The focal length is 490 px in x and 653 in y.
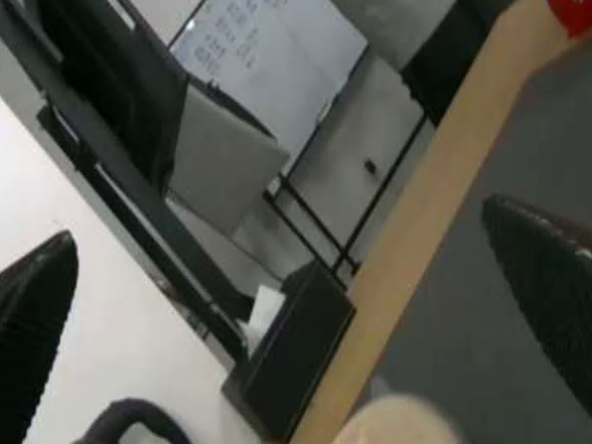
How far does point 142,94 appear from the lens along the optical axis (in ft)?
2.82

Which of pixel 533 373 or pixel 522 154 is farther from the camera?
pixel 522 154

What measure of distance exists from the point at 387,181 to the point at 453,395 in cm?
308.4

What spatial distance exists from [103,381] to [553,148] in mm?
659

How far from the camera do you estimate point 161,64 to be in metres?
0.77

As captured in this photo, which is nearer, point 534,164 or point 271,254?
point 534,164

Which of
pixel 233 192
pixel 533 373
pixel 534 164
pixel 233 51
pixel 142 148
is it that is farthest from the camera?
pixel 233 51

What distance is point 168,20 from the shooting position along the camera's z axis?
3169mm

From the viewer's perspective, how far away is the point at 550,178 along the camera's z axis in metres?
0.56

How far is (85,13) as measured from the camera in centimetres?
82.2

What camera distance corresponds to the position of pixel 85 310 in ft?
2.43

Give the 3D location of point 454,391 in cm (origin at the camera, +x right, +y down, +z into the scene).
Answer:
(14.3, 11.6, 47.6)

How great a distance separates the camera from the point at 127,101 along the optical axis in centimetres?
90.7

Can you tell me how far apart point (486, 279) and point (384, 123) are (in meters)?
3.08

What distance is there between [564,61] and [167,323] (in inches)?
25.53

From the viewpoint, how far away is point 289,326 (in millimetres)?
728

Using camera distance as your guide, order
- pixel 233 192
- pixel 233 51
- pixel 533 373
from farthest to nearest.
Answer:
pixel 233 51 → pixel 233 192 → pixel 533 373

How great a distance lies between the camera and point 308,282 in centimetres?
75.4

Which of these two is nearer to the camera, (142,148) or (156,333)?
(156,333)

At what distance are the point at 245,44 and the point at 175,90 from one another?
2240 mm

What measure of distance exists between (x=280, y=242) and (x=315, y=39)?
1007 millimetres

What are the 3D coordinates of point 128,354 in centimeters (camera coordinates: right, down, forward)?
(-26.6, 15.8, 75.7)

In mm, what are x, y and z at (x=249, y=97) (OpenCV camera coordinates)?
(-286, -565, 2912)
